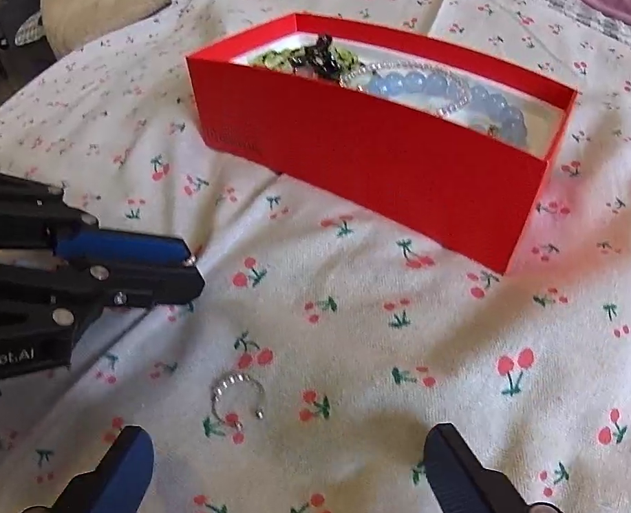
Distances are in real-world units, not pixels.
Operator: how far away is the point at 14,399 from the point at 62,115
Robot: The point at 62,115 and the point at 14,399 are 27.6 cm apart.
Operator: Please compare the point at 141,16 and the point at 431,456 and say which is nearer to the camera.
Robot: Looking at the point at 141,16 and the point at 431,456, the camera sits closer to the point at 431,456.
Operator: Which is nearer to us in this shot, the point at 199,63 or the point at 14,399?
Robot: From the camera's viewpoint, the closer of the point at 199,63 and the point at 14,399 is the point at 14,399.
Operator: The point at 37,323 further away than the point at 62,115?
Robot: no
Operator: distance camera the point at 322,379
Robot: The distance between the lens and the point at 322,379 is 13.5 cm.
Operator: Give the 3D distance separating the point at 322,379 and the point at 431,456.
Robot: Between the point at 322,379 and the point at 431,456, the distance is 4.6 cm.
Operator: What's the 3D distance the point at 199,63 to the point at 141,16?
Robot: The point at 141,16 lies at a distance from the point at 199,63 of about 45.5 cm.
